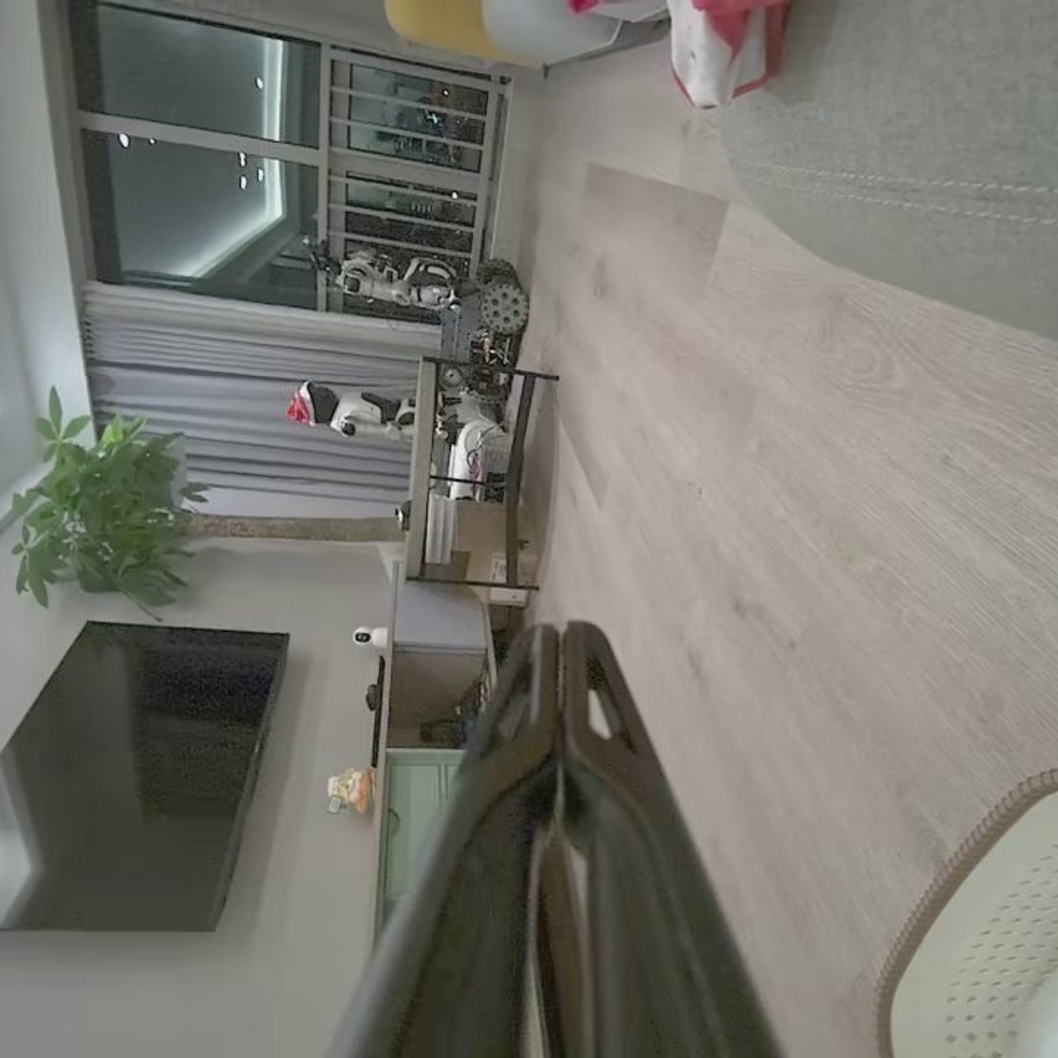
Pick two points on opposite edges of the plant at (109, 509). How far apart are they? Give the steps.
Actual size ~ 85.6 cm
Edges: (21, 493), (187, 523)
Apparent size = sqrt((187 - 21)**2 + (523 - 493)**2) = 169 px
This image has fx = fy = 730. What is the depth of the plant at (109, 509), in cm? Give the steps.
Depth = focal length * actual size / apparent size = 730 * 85.6 / 169 = 369.8 cm
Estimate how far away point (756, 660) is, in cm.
102.8
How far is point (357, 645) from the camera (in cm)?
297.3
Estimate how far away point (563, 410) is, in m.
2.408
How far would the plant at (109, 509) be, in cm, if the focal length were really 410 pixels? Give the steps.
Depth = focal length * actual size / apparent size = 410 * 85.6 / 169 = 207.7 cm
